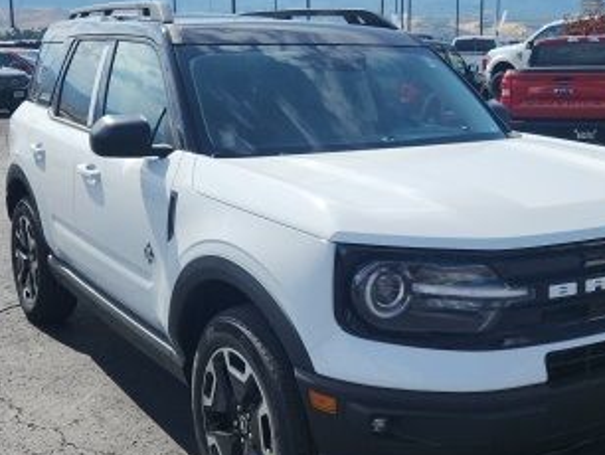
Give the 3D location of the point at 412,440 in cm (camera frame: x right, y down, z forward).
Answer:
(32, 62, 262)

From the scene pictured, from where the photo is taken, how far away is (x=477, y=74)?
23.9 metres

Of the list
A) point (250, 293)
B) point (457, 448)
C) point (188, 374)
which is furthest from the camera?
point (188, 374)

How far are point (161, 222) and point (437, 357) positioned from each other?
4.99 feet

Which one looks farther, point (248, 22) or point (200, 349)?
point (248, 22)

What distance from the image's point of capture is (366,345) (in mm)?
2708

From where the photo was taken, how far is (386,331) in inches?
107

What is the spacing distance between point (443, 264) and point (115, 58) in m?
2.54

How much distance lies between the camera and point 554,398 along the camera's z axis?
263cm

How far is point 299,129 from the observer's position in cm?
378

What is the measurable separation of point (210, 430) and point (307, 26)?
6.65 feet

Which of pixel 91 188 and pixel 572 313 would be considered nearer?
pixel 572 313

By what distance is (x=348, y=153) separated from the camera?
12.0 feet

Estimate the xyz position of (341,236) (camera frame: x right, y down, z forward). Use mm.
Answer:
(120, 27, 2740)

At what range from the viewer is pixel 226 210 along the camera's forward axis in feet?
10.7

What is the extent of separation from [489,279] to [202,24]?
2102mm

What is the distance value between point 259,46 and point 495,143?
1167mm

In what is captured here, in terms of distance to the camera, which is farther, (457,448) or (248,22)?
(248,22)

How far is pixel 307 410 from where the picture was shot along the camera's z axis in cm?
285

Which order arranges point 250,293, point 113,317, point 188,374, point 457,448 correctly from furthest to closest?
1. point 113,317
2. point 188,374
3. point 250,293
4. point 457,448

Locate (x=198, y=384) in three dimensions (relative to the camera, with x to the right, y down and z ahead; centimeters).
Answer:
(-39, 60, 346)

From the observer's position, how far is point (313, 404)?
2.81 metres

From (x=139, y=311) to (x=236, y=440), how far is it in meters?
0.96
